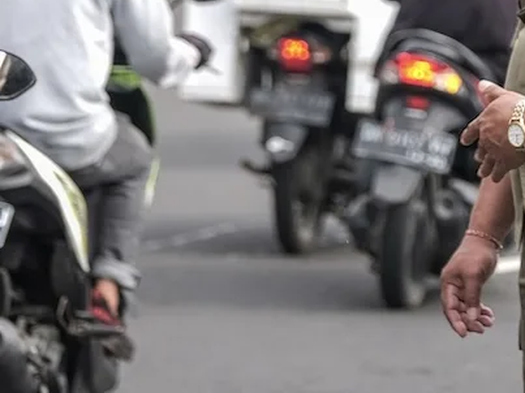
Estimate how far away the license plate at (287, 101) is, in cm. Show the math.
Edge pixels: (251, 95), (333, 108)
Actual span ≈ 33.1 cm
Apparent span = √((333 − 251)² + (108 − 95)²) = 83 px
Focal length ≈ 4860 px
Distance = focal length × actual span / apparent span = 4860 × 33.1 / 83 = 1938.1 cm
